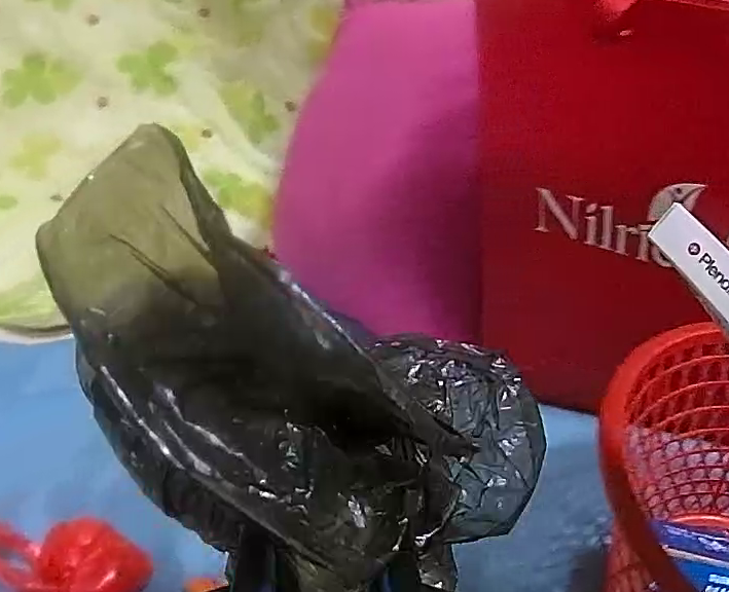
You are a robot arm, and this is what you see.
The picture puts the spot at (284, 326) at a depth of 10.1 cm.
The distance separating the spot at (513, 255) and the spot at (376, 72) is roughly 27.4 cm.
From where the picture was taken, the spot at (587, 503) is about 39.6 cm away.
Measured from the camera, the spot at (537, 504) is 40.1 cm away.
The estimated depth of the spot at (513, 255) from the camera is 45.3 cm.
